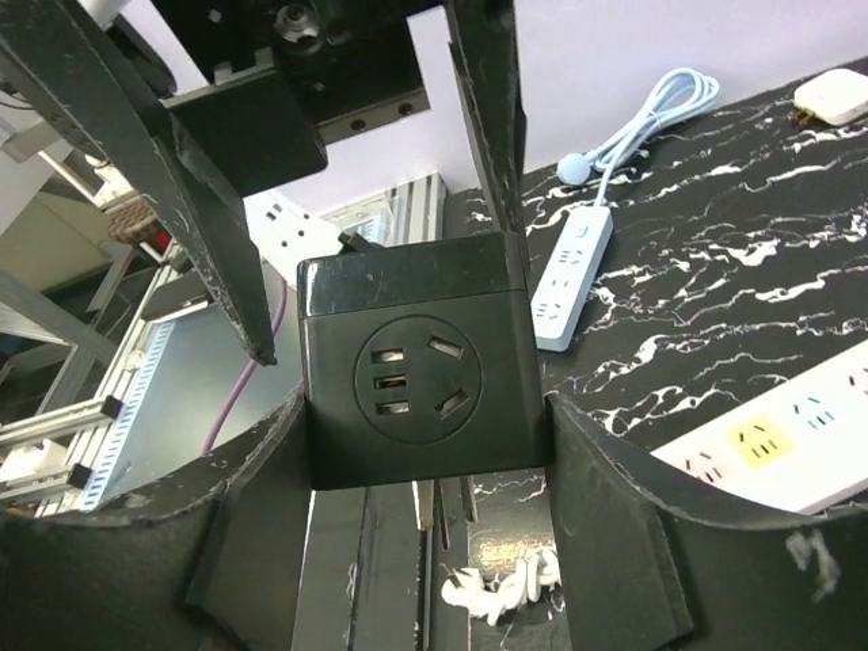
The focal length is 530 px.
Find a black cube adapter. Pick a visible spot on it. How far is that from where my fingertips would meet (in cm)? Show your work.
Where the fingertips would meet: at (433, 400), depth ≈ 14.9 cm
Black cube adapter: at (421, 351), depth ≈ 12.9 cm
Forward = object depth - fingertip depth = 12.9 - 14.9 = -2.0 cm
Right of the fingertips ≈ -0.3 cm
Down from the fingertips ≈ -1.4 cm
Straight-line distance = √(forward² + right² + down²) = √((-2.0)² + (-0.3)² + (-1.4)²) = 2.5 cm
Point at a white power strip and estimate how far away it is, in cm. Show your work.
Location: (571, 270)
Opposite edges: (545, 267), (590, 284)
Size in the image = √((590 - 545)² + (284 - 267)²) = 48 px
Real size ≈ 4.9 cm
Distance = focal length · real size / size in the image = 530 · 4.9 / 48 = 54.1 cm
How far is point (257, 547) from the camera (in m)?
0.09
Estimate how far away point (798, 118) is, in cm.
56.3
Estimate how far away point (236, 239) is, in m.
0.19
